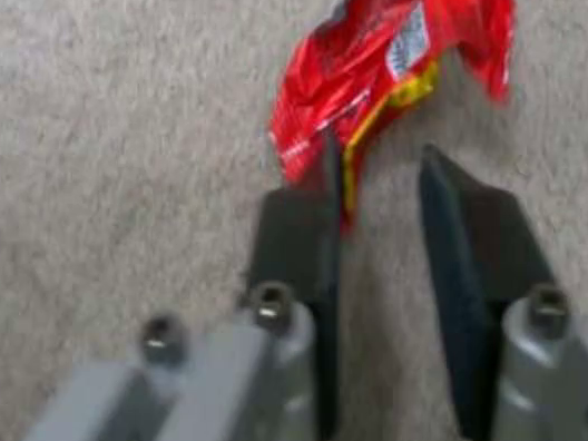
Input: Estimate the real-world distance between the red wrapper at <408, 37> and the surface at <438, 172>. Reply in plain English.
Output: 2.5 cm
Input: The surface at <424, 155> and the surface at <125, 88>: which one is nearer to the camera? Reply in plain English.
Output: That's the surface at <424, 155>.
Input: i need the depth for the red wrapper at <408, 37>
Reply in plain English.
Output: Its depth is about 11.8 cm.
